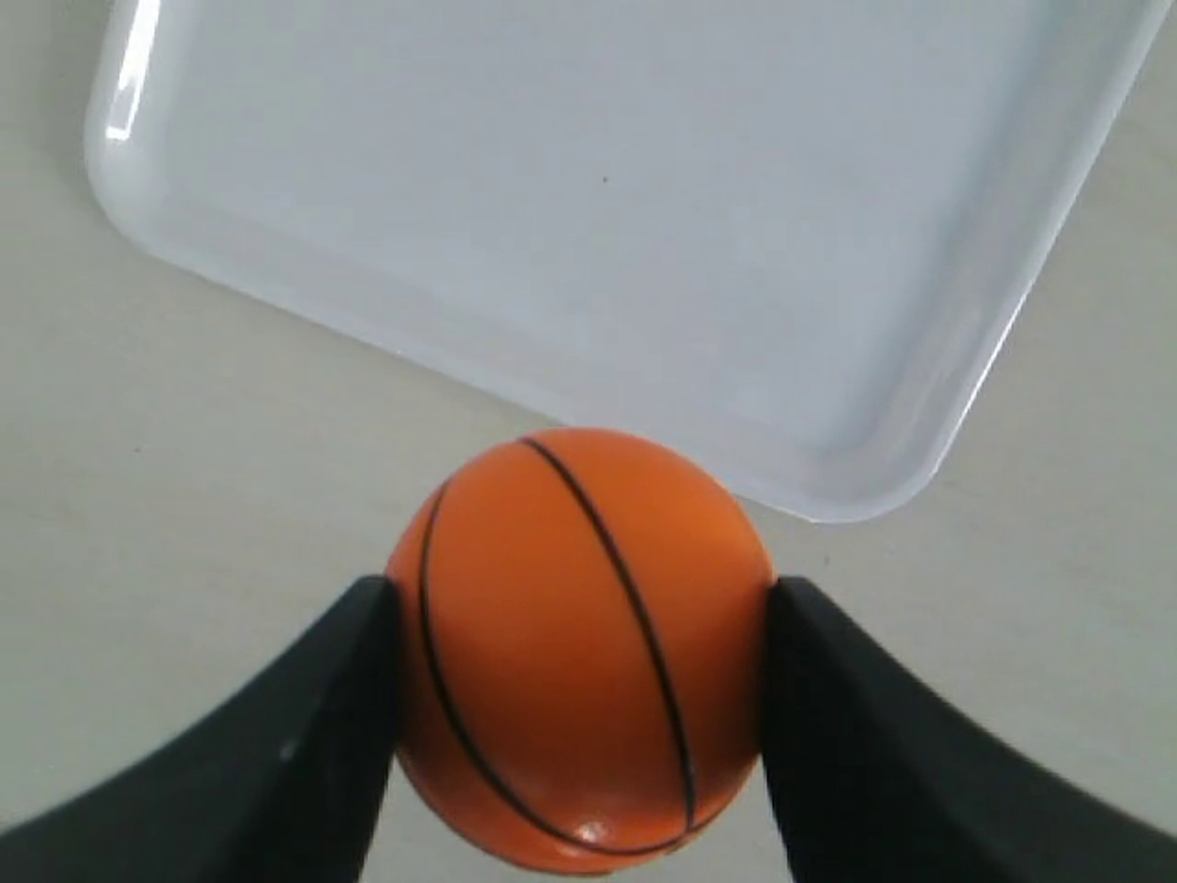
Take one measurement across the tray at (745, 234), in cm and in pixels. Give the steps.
True size ≈ 25.1 cm
Edges: (166, 260), (1043, 260)
Size in the image = 1043 − 166 = 877 px
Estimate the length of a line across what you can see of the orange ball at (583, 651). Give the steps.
True size ≈ 4.3 cm
Edges: (405, 634), (758, 668)
Size in the image = √((758 − 405)² + (668 − 634)²) = 355 px
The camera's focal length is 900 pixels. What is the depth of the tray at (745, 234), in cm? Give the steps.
Distance = focal length × true size / size in the image = 900 × 25.1 / 877 = 25.8 cm
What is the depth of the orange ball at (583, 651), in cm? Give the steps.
Distance = focal length × true size / size in the image = 900 × 4.3 / 355 = 10.9 cm
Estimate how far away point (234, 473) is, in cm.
29.4
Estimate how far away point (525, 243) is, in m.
0.265
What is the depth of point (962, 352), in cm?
25.2
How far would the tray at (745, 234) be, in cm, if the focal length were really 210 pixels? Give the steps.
Distance = focal length × true size / size in the image = 210 × 25.1 / 877 = 6.0 cm
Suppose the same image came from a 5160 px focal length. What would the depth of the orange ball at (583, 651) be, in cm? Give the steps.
Distance = focal length × true size / size in the image = 5160 × 4.3 / 355 = 62.5 cm
